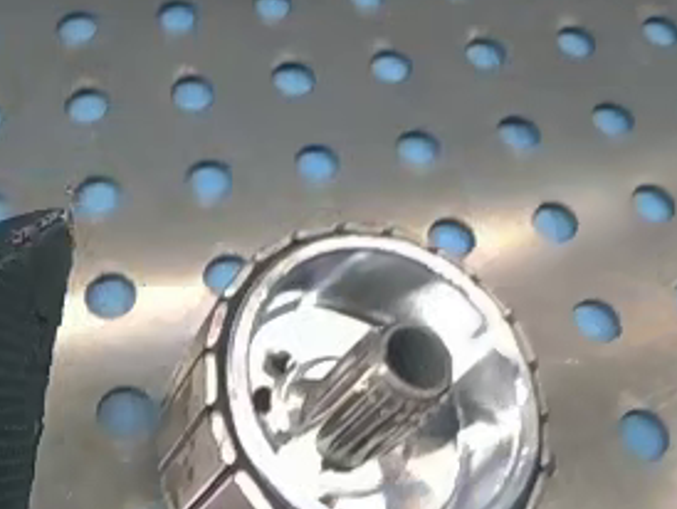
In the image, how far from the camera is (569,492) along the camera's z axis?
176 mm

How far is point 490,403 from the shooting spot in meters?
0.139

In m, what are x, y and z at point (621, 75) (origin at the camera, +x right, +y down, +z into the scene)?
(0.063, -0.040, 0.219)

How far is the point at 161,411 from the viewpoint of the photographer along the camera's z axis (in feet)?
0.529

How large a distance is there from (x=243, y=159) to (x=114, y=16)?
4.4 centimetres

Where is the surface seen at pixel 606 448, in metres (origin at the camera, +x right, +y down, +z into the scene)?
(0.047, 0.033, 0.180)

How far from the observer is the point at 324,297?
5.67 inches

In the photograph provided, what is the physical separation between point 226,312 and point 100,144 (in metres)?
0.069

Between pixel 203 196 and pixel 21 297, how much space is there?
0.339 feet

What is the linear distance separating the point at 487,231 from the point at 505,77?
0.038m

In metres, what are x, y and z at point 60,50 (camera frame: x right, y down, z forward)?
(-0.058, -0.042, 0.198)

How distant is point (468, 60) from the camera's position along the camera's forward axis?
0.213 meters

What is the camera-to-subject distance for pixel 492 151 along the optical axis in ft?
0.670

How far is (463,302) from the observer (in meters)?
0.143

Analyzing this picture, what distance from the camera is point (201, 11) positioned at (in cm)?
20.8

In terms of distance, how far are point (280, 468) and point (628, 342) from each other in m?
0.087

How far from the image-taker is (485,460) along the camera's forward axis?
0.137 metres

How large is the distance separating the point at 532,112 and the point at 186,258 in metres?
0.081
